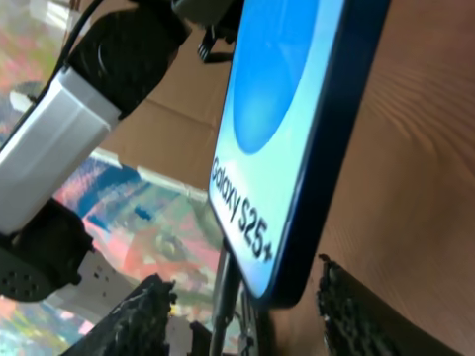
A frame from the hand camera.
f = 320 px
* **the phone located at (294, 99) left/right of gripper:** Right
* **Gripper-view vertical move to the phone located at (294, 99):** Up
